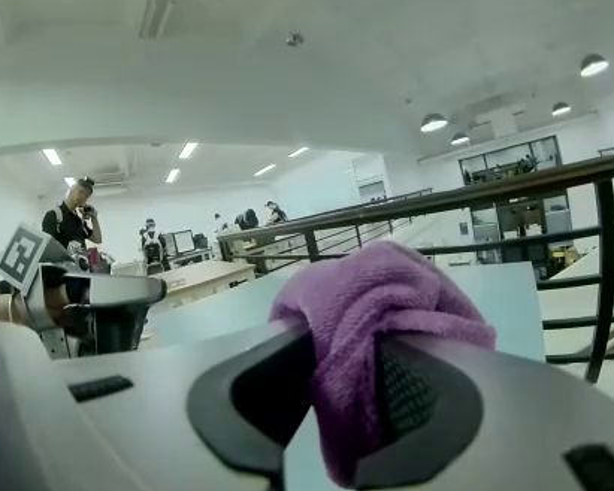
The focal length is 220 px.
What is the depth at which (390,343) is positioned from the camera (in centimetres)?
8.3

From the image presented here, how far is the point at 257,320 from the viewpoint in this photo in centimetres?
73.3

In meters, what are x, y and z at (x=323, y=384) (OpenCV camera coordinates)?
(0.006, 0.064, 0.098)

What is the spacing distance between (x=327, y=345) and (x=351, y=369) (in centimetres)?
1.5

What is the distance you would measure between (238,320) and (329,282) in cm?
74.8

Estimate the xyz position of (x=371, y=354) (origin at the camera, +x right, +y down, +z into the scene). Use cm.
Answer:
(2.7, 4.8, 9.3)

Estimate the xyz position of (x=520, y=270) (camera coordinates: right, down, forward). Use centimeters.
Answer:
(61.4, 10.2, 49.7)

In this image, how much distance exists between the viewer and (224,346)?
0.08 meters

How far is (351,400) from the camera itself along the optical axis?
96mm

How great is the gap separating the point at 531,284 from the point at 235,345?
69.5 cm

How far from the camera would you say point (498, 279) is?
0.51 meters

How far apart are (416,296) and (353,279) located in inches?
1.10

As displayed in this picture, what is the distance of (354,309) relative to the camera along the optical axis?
3.69 inches

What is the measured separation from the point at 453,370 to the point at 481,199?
77.3 centimetres

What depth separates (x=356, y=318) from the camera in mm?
92

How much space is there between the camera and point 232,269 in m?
1.49

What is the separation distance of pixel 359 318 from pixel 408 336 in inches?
0.83

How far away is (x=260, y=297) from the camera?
0.90m
